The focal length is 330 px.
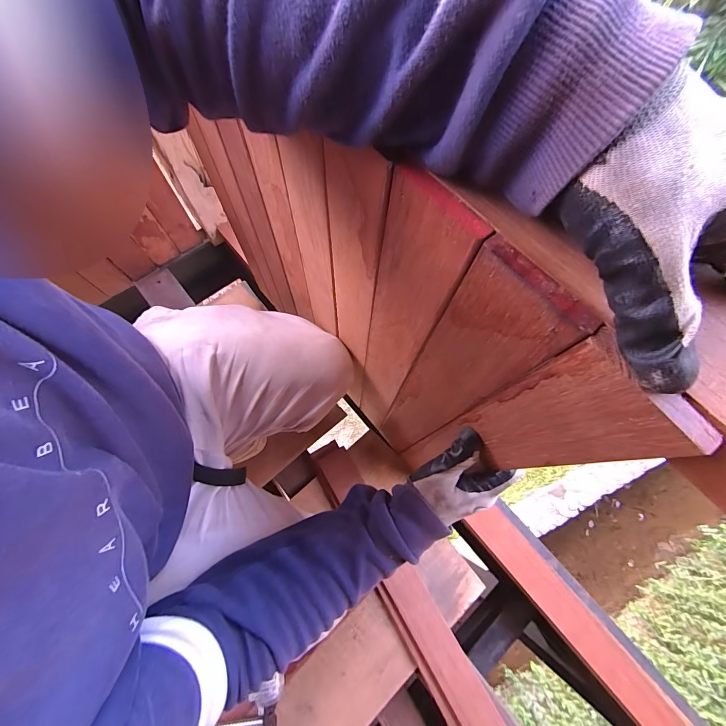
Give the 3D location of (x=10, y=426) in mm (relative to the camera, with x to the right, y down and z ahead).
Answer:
(-185, 33, 175)

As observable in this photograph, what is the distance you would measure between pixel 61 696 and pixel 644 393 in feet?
1.071

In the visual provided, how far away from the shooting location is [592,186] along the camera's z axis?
127mm

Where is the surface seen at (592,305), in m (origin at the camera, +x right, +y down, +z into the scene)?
(0.109, -0.027, 0.158)

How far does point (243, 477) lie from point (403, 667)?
1.610 ft

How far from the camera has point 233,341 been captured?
0.449m

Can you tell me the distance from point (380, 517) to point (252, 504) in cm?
19.6

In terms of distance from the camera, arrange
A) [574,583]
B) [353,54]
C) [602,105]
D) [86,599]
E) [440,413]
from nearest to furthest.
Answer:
[602,105], [353,54], [86,599], [440,413], [574,583]

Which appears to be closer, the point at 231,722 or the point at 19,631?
the point at 19,631

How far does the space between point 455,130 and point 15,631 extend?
305mm

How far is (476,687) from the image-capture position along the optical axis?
1.989ft

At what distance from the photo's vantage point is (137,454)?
0.281m

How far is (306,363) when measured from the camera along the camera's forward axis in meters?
0.462

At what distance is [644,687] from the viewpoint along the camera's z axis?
60.0 cm

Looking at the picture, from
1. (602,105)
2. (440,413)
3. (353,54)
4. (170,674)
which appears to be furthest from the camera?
(440,413)

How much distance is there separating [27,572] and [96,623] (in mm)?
57

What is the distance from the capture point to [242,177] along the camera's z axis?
39.9 centimetres

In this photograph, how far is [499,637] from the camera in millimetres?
748

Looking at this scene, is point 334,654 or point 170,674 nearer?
point 170,674

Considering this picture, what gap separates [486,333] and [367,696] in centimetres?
73.2

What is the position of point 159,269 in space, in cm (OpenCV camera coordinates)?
(-54.6, -25.3, 89.9)

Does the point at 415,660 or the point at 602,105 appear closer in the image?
the point at 602,105

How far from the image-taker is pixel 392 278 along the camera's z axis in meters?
0.265
